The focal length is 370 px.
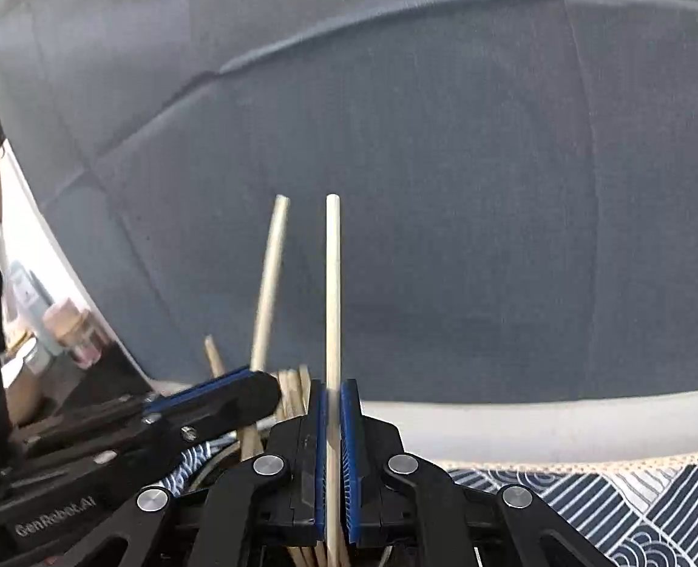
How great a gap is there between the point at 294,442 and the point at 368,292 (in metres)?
0.192

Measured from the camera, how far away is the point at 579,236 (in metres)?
0.197

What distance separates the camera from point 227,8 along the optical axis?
177 millimetres

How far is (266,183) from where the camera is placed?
9.66 inches

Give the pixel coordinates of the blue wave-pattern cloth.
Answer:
(690, 533)

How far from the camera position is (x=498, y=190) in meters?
0.201

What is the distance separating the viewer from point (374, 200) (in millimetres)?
230

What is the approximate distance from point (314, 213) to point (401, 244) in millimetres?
62

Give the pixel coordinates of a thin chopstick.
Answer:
(332,291)

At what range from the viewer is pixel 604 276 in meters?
0.204

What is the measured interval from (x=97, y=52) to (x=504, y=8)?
30.2 centimetres

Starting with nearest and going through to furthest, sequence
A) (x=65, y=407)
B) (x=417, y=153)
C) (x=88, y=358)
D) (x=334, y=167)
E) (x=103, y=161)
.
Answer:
(x=417, y=153)
(x=334, y=167)
(x=103, y=161)
(x=65, y=407)
(x=88, y=358)

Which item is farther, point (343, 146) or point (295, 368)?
point (295, 368)

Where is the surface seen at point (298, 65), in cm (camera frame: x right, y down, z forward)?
(-2.7, -12.8, 19.1)

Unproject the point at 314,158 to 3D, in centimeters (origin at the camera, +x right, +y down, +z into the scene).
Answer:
(-2.1, -7.9, 22.5)

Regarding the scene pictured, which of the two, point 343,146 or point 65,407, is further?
point 65,407

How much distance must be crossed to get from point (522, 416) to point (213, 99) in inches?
14.08

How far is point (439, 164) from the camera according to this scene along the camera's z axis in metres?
0.203

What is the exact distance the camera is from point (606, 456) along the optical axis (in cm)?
23.7
